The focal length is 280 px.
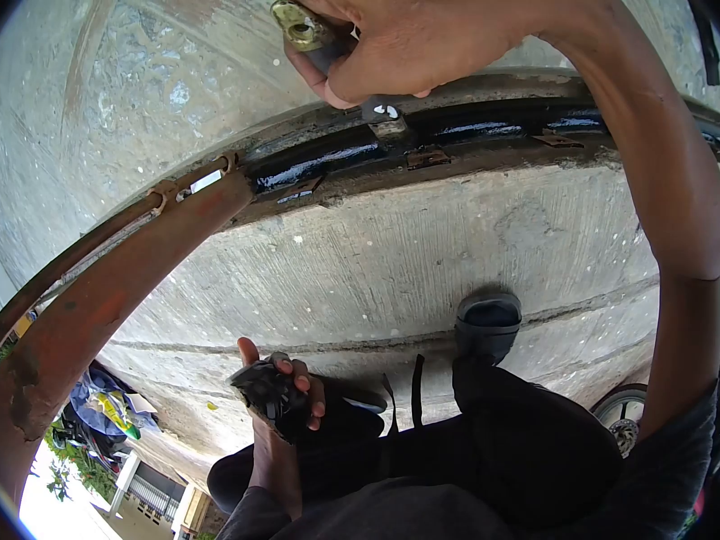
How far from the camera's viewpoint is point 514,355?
0.532 metres

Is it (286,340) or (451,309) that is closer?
(451,309)

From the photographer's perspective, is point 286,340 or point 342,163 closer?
point 342,163

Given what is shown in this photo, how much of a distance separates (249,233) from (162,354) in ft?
2.317

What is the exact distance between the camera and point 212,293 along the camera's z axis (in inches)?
18.15

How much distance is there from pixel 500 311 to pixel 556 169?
0.754 ft

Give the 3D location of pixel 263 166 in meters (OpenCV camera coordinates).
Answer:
(-0.103, -0.109, 0.266)

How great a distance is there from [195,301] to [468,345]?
51.0cm

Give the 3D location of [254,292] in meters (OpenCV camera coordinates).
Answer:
(-0.178, 0.038, 0.445)

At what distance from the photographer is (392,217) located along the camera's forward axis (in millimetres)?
332

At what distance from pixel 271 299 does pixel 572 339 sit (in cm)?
65.3

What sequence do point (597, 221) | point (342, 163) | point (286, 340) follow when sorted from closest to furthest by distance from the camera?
point (342, 163)
point (597, 221)
point (286, 340)

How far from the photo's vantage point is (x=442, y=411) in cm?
77.0

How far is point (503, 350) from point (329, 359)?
0.354 meters

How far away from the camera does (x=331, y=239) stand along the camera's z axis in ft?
1.185

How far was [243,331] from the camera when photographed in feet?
1.740

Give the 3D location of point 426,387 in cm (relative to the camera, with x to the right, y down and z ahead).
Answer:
(16.8, 29.6, 64.2)

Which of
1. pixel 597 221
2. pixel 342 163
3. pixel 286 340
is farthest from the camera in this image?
pixel 286 340

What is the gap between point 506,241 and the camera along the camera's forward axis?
333 millimetres

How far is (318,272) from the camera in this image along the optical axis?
0.403 meters

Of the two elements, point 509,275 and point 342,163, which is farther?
point 509,275

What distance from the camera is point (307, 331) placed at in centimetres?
50.9

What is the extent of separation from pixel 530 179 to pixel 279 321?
18.28 inches
